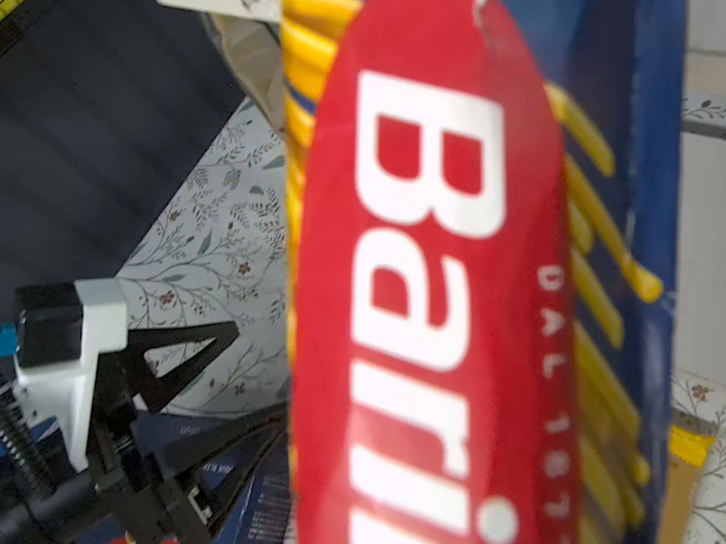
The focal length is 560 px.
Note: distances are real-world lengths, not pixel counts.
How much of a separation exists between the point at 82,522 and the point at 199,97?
0.571m

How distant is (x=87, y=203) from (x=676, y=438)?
2.229 feet

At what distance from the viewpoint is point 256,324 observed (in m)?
0.615

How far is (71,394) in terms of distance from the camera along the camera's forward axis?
35.2 centimetres

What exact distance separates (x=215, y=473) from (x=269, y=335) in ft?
0.711

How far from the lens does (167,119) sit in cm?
78.4

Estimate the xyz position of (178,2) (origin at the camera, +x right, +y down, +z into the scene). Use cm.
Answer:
(-8.4, -12.1, 28.0)

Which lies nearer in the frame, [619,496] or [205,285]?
[619,496]

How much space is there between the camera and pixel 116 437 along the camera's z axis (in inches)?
15.31

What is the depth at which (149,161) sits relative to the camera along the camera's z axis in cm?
78.5

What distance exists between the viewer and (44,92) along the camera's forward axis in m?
0.671

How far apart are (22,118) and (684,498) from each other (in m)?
0.711

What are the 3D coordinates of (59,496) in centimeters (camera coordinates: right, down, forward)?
(-15.5, 11.0, 35.8)

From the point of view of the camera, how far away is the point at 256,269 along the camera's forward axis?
648mm

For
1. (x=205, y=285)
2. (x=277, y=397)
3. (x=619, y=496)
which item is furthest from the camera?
(x=205, y=285)

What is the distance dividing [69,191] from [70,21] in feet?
0.580

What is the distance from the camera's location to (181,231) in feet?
2.363

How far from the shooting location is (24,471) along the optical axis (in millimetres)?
353

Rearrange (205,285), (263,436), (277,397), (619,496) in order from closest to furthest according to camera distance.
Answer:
(619,496) < (263,436) < (277,397) < (205,285)

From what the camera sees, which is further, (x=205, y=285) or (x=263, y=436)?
(x=205, y=285)

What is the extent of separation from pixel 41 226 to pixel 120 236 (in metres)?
0.088

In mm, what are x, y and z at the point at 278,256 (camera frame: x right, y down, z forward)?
(-84, -19, 644)
